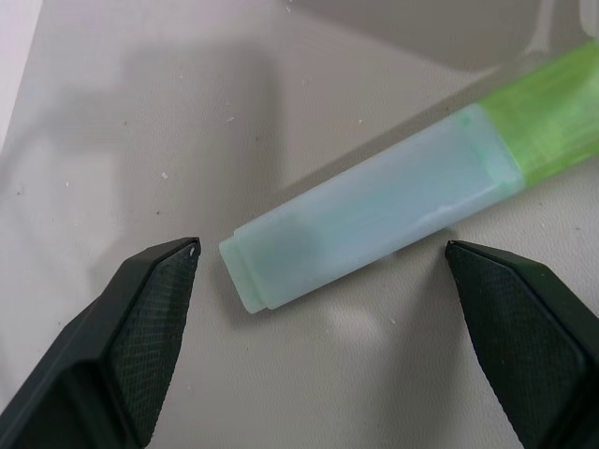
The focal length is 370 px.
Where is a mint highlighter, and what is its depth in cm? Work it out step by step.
Pixel: (375, 210)
Endpoints: (404, 140), (447, 225)
Size in the image = √((447 − 404)² + (225 − 140)²) = 95 px
Real size ≈ 2.4 cm
Distance = focal length × real size ÷ size in the image = 370 × 2.4 ÷ 95 = 9.3 cm
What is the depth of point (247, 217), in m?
0.111
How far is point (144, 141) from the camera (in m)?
0.123
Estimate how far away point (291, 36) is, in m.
0.113
